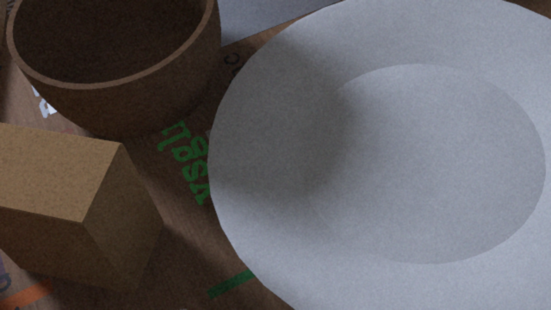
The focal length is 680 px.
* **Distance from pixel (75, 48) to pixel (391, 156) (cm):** 24.0
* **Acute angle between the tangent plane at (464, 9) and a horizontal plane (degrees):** 19
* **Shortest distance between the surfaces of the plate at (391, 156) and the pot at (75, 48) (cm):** 1.4
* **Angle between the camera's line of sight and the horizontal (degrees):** 55
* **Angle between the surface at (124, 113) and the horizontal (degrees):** 84
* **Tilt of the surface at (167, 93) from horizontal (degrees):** 85
